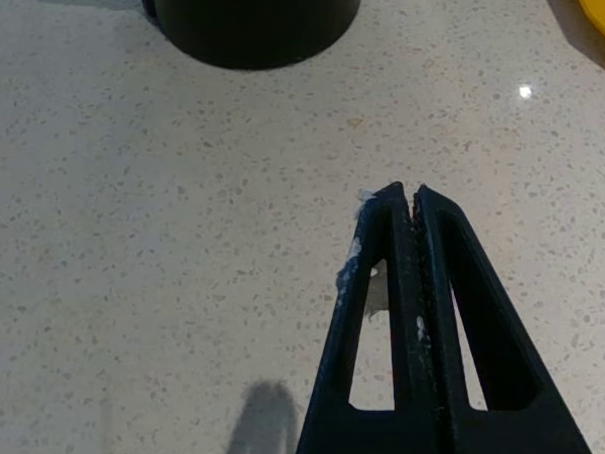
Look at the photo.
Question: What depth would a depth sensor at the camera report for pixel (196, 418)? Answer in a sentence.
Answer: I'd estimate 29.9 centimeters.

Question: distance from camera to pixel (212, 284)? Answer in a sentence.
Answer: Its depth is about 32.9 centimeters.

Question: How far does pixel (185, 384) lie from the point of view of this shot? Tell me briefly.
Answer: Depth: 30.6 centimeters.

